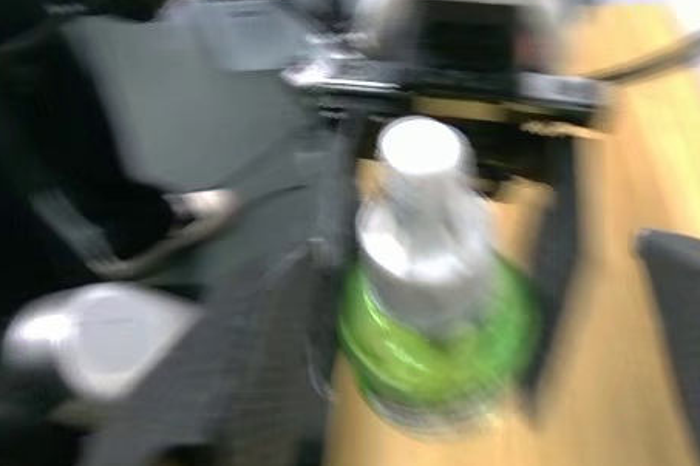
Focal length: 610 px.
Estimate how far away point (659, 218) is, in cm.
39.4
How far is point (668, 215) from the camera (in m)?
0.396
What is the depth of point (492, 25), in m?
0.166
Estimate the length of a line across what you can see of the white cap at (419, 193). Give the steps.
Actual span ≈ 4.6 cm
Edges: (409, 117), (438, 336)
Span in the image = sqrt((438 - 409)^2 + (336 - 117)^2) = 221 px
